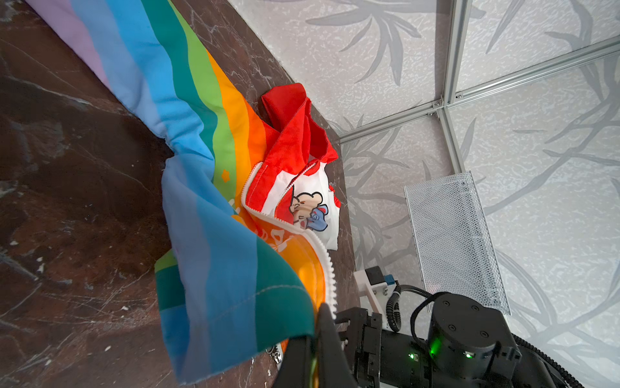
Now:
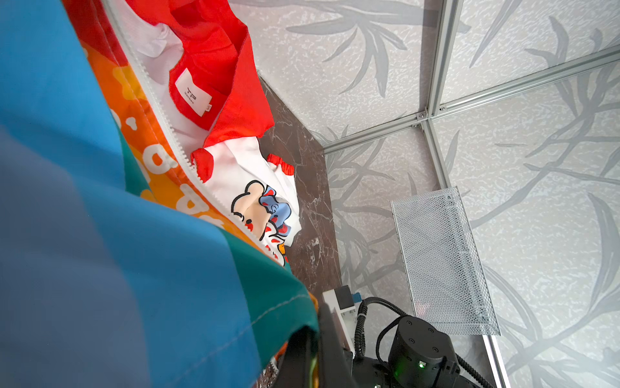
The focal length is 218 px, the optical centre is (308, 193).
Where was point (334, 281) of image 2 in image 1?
[348, 262]
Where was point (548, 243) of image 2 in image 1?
[566, 229]
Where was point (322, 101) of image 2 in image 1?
[338, 90]
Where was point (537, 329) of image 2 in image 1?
[551, 314]
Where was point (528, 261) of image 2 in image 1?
[545, 246]
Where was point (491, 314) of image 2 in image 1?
[503, 298]
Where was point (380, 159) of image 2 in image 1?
[395, 147]
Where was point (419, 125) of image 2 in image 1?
[435, 113]
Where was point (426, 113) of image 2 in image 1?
[442, 101]
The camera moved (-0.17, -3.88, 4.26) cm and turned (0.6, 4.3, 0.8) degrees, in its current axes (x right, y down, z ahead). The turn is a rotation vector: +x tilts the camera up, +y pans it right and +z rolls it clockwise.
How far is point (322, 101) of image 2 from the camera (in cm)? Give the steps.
Match in image 1: (338, 90)
Lens distortion: small, but non-square pixels can throw off triangulation
Estimated depth ≈ 64.5 cm
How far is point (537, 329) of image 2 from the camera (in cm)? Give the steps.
Match in image 1: (551, 314)
Lens distortion: small, but non-square pixels can throw off triangulation
Estimated depth ≈ 56.3 cm
